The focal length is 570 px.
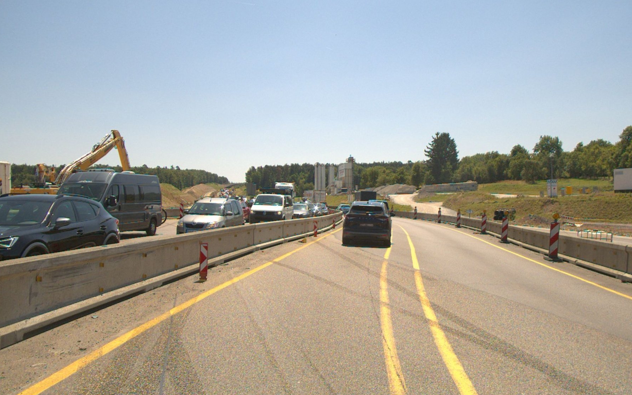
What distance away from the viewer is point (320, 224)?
29338 millimetres

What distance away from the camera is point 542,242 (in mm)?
21716

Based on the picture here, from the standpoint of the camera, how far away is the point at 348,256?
642 inches

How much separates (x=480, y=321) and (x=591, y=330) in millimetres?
1340

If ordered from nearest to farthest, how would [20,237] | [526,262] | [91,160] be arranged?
[20,237]
[526,262]
[91,160]

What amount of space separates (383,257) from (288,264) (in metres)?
3.43

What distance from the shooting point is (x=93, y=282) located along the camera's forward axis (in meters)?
7.81

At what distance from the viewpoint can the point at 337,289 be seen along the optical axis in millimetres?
9944

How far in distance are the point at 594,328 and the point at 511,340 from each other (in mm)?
1483

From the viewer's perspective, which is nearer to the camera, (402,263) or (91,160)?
(402,263)

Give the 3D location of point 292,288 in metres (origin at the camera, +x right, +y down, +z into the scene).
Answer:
(-0.42, 1.53, 10.08)

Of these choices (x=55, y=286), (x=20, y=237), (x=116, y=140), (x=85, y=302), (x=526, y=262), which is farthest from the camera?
(x=116, y=140)

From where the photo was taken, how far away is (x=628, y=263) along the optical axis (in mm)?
13257

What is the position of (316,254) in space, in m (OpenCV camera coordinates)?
(0.03, 1.58, 16.74)

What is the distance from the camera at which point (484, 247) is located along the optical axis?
892 inches

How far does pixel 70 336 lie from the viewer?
20.9 feet

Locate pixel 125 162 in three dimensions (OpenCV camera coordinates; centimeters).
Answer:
(-1739, -304, 5283)

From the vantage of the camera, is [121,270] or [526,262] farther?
[526,262]

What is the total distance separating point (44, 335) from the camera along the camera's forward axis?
636 centimetres

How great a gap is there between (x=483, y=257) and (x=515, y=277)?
17.2 ft

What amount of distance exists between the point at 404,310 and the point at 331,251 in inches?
384

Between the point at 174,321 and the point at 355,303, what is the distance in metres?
2.78

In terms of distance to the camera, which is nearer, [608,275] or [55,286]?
[55,286]
